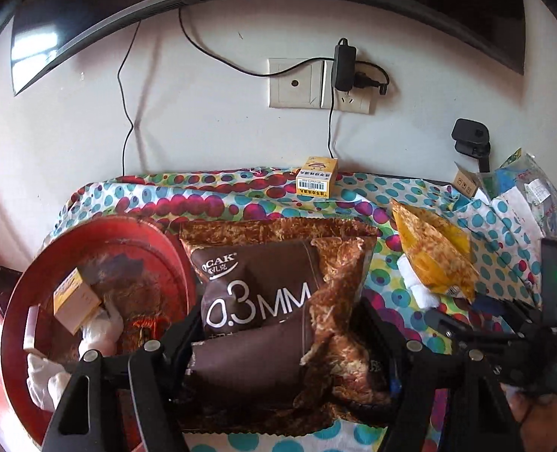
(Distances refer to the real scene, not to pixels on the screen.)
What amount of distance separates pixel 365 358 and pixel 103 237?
356 mm

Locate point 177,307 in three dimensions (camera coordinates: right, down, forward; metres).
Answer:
(-0.104, 0.082, 0.210)

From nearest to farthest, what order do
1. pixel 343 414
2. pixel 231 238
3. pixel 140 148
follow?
pixel 343 414 → pixel 231 238 → pixel 140 148

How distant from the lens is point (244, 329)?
0.07m

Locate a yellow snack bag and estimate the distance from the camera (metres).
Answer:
(433,254), 0.177 metres

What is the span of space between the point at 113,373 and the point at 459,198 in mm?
488

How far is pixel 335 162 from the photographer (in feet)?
1.19

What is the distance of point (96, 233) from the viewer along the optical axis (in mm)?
265

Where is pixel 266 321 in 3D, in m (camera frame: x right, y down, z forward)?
(-0.004, 0.034, 0.077)

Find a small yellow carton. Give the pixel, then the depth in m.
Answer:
(317,181), 0.323 m

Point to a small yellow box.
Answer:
(74, 301)

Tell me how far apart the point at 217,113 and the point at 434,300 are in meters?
0.41

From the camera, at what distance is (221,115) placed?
1.153 feet

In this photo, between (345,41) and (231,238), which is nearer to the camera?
(231,238)

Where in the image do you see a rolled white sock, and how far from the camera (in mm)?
(418, 288), 201 mm

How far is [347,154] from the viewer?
399mm

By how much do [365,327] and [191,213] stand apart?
0.957 feet

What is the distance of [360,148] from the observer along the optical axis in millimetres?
390

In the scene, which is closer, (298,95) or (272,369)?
(272,369)

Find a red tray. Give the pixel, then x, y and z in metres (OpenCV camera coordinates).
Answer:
(162, 239), at (-0.131, 0.014, 0.238)

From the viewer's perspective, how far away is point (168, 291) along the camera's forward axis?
22.4 centimetres

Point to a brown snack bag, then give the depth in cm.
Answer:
[264,299], 8.0 cm

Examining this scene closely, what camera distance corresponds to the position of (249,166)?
416 millimetres
